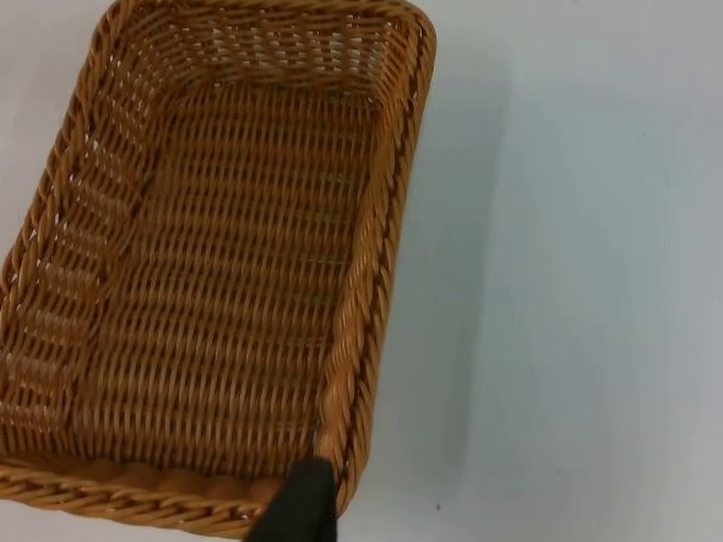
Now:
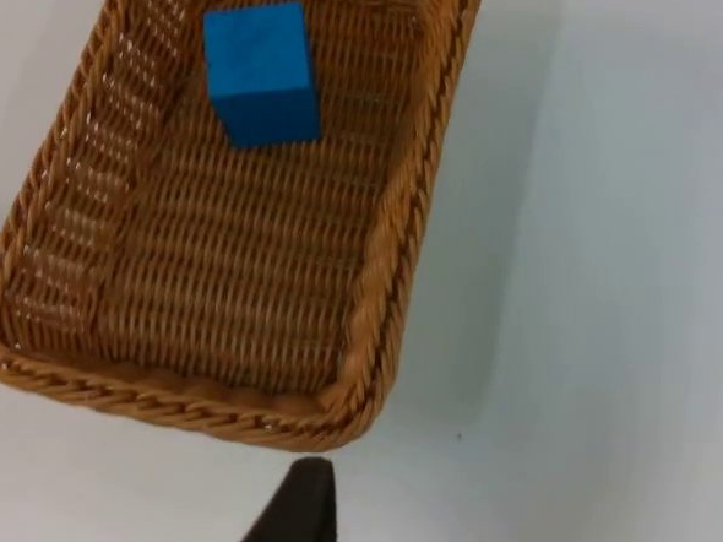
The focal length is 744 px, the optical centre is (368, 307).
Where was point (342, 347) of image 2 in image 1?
[317, 426]
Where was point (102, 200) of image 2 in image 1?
[73, 297]
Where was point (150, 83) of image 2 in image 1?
[117, 180]
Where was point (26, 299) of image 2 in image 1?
[0, 403]
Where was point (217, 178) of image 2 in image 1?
[186, 266]
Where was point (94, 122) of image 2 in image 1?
[63, 221]
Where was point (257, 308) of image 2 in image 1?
[231, 393]
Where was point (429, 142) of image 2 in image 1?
[388, 221]
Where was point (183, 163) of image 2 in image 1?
[152, 254]
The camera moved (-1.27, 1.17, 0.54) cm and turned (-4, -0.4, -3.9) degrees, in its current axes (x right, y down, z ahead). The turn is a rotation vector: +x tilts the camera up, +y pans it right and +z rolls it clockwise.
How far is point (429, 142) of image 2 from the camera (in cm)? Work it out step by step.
Match in image 1: (388, 221)
Lens distortion: small
Without the rotation = (388, 221) rotated by (4, 0.4, 3.9) degrees = (401, 170)
Shift in x = 401 - 429 = -28 px
Pixels from centre = 401 - 368 = 33 px
Depth = (focal length × move right - pixels from centre × move ahead) / shift = (744 × (-1.27) - 33 × 0.54) / (-28) = (-944.88 - 17.82) / (-28) = -962.7 / (-28) = 34.4 cm
